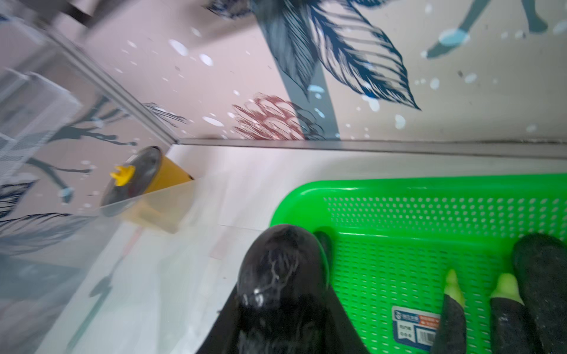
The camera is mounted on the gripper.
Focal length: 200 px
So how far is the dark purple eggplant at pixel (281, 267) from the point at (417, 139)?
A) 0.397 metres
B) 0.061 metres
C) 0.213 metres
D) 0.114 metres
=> A)
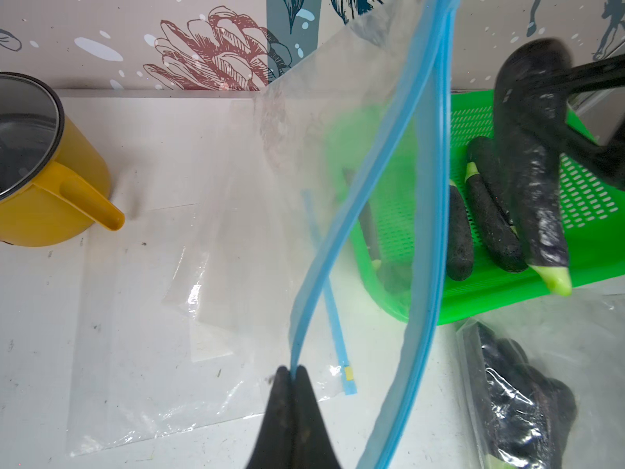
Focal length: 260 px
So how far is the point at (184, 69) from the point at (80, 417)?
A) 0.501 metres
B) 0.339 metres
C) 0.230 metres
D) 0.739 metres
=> A)
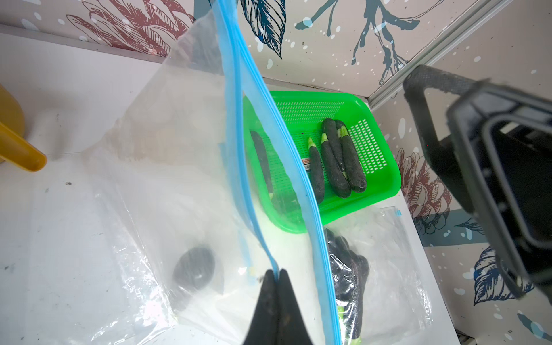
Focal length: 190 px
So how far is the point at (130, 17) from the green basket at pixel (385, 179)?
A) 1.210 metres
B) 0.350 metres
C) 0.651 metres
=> C)
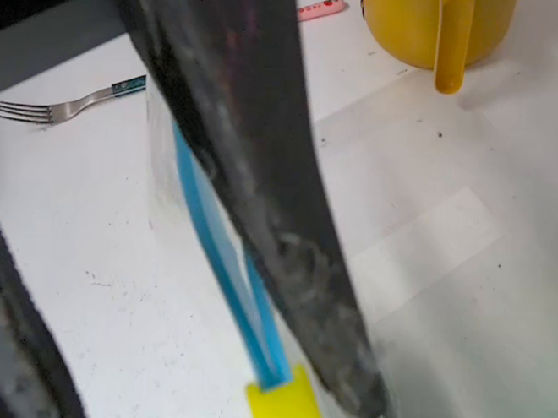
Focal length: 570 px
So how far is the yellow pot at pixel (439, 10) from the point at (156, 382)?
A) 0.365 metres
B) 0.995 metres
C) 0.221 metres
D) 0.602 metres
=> A)
